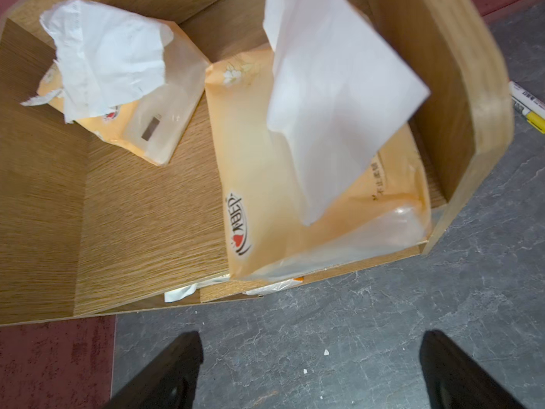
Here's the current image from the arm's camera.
Question: Report the depth value at the white-and-yellow marker at column 537, row 108. Measure in cm.
Answer: 36.0

Question: What depth would a depth sensor at the camera report for point column 46, row 246? Measure in cm.
Answer: 25.6

Question: what depth is point column 275, row 265 at
Measure in cm.
Answer: 11.9

Question: Please report the distance between the lens and point column 220, row 147. Measure in cm.
Answer: 15.3

Question: Determine whether point column 279, row 244 or point column 99, row 65 is closer to the camera.
Answer: point column 279, row 244

Question: From the camera, how far is point column 495, row 112? Measure in cm.
Answer: 6.6

